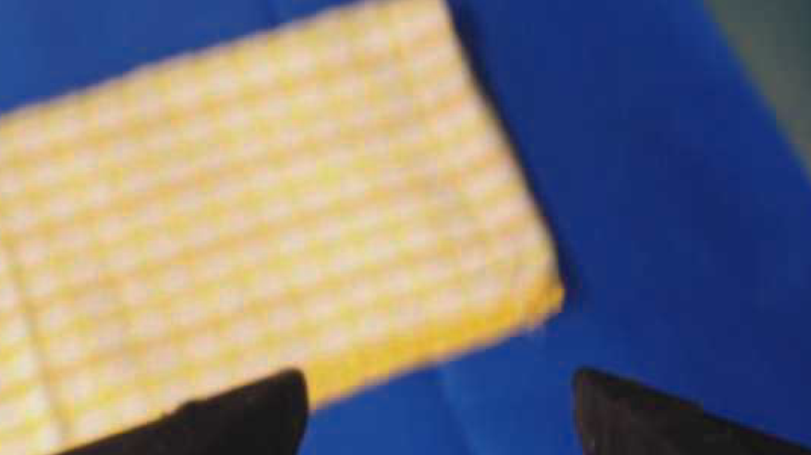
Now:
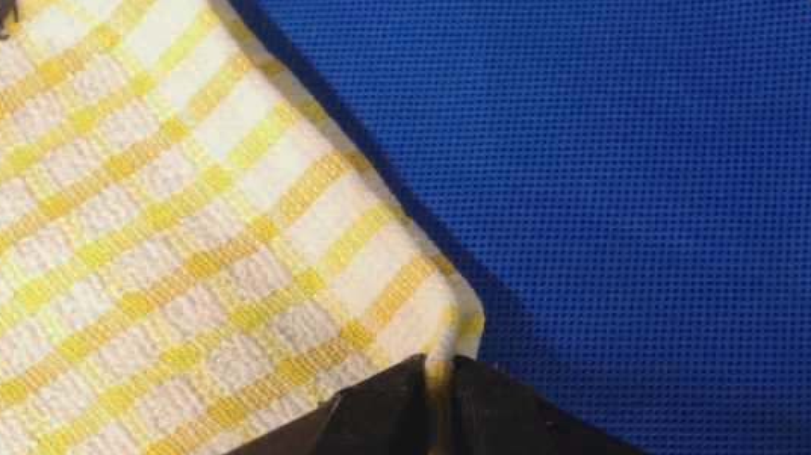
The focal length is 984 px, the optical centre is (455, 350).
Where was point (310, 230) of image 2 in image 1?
[480, 185]
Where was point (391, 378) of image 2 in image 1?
on the gripper
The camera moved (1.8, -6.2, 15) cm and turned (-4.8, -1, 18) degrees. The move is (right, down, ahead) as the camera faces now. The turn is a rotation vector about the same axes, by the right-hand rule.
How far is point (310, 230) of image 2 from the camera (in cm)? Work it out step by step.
Match in image 1: (480, 185)
Lens distortion: small
With the camera's turn undone = (480, 185) rotated by (4.8, 1, -18) degrees = (431, 98)
Disparity in y = 98 - 230 = -132 px
Pixels from centre = 98 - 350 = -252 px
Depth = (focal length * move down - pixels from centre * move ahead) / disparity = (984 * (-6.2) - (-252) * 15) / (-132) = (-6100.8 - (-3780)) / (-132) = -2320.8 / (-132) = 17.6 cm
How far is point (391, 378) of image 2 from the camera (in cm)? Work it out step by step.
Match in image 1: it moves with the camera, so can't triangulate
Depth ~ 13.6 cm
